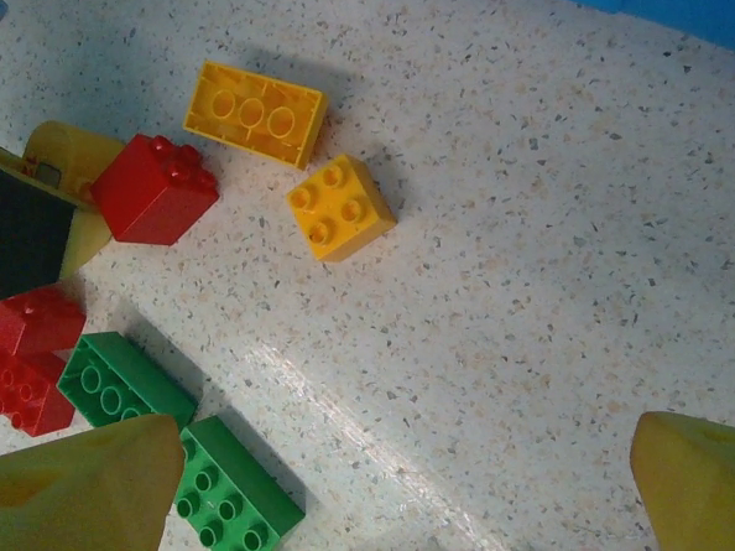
Numbering the items starting from the image's left edge, which gets number 1, the yellow square brick at (342,213) or the red cube at (155,191)?
the red cube
If a crop box centered on the red cube at (155,191) were slid until it was centered on the yellow square brick at (342,213), would it slide right or left?
right
